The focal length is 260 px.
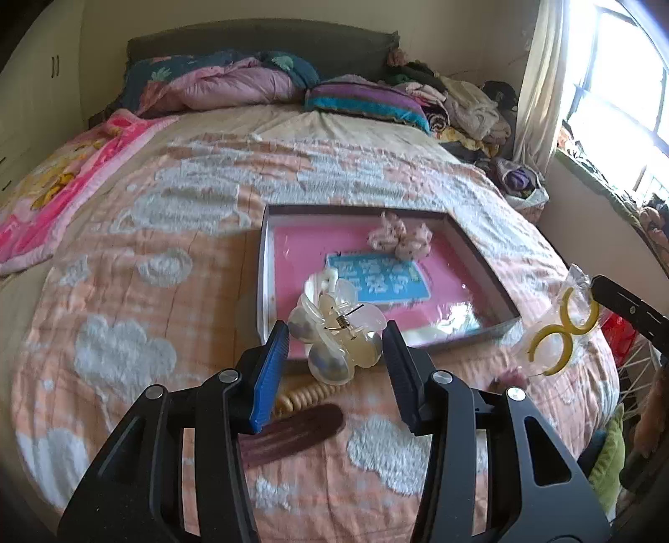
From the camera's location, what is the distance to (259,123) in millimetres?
796

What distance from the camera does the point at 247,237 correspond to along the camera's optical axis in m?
0.34

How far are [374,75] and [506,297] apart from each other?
194.4 centimetres

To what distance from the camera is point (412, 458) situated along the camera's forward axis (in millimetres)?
173

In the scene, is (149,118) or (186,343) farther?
(149,118)

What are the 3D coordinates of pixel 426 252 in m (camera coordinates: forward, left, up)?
(0.318, -0.120, 0.018)

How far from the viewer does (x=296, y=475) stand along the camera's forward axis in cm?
15.3

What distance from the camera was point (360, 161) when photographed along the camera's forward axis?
1.978 feet

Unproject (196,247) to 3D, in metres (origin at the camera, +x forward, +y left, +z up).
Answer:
(0.307, 0.182, 0.025)

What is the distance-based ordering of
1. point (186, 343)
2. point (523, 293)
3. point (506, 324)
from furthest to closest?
point (523, 293), point (506, 324), point (186, 343)

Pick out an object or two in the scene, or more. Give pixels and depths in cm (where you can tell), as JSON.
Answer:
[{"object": "hoops", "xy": [560, 330]}, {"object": "blanket", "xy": [167, 293], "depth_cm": 25.1}, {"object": "clip", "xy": [335, 334], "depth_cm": 12.5}, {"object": "tray", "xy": [481, 267], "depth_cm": 33.3}, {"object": "comb", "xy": [293, 430], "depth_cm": 17.8}]

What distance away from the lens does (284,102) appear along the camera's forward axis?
1067mm

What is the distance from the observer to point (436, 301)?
0.30 meters

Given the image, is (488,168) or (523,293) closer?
(523,293)

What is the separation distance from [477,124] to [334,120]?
1087mm

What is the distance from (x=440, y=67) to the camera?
1555 mm

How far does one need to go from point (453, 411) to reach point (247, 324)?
22.4 centimetres

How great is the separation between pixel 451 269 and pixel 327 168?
344 millimetres
